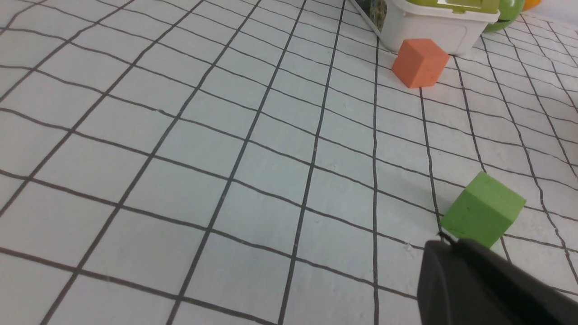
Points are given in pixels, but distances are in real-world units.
What distance is there between point (203, 133) and point (474, 183)? Close to 19.1 centimetres.
How far off is point (121, 218) from whoever took this picture? About 23.3 centimetres from the camera.
From the camera, how far is point (203, 133)? Its depth is about 29.9 centimetres.
Figure out whether point (226, 301) or point (528, 32) is nearer the camera. Point (226, 301).
Point (85, 196) is how far from the camera? I'd say 23.8 centimetres.
Is point (198, 109) less than 16 centimetres out from the lens? no
Estimate how far from the lens point (474, 183) is. I'd say 27.0 centimetres.
